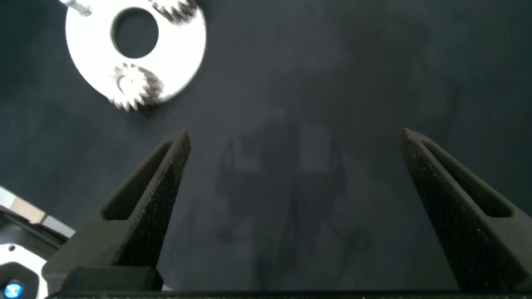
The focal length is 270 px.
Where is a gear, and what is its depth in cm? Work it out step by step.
Position in the image: (135, 80)
Endpoints: (116, 86), (160, 90)
Size in pixels = sqrt((160 - 116)**2 + (90 - 86)**2) = 44 px
True size ~ 4.1 cm
Depth = focal length * true size / size in pixels = 270 * 4.1 / 44 = 25.2 cm
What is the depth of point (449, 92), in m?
0.268
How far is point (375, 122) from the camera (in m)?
0.273
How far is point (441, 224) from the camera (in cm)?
9.4
